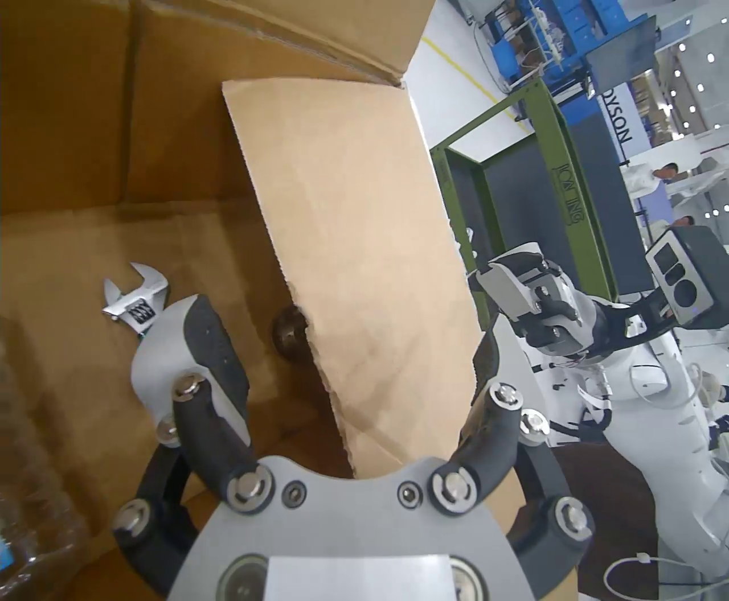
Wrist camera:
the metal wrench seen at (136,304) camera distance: 18.6 cm
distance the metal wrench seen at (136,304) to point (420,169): 21.5 cm
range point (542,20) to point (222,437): 591.5 cm
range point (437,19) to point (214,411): 397.6 cm
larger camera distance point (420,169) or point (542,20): Point (542,20)
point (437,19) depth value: 258.9 cm
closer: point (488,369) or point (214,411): Point (214,411)
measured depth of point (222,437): 6.7 cm
